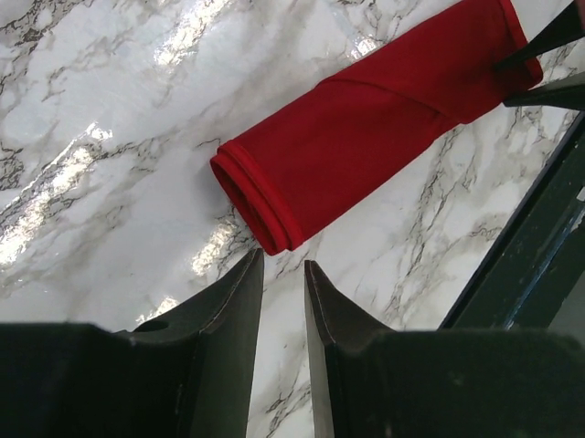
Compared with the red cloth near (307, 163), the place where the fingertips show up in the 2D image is lower.
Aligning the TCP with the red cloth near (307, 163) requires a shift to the right.
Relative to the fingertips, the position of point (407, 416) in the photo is lower.
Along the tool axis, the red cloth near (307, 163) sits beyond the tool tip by 3 inches.
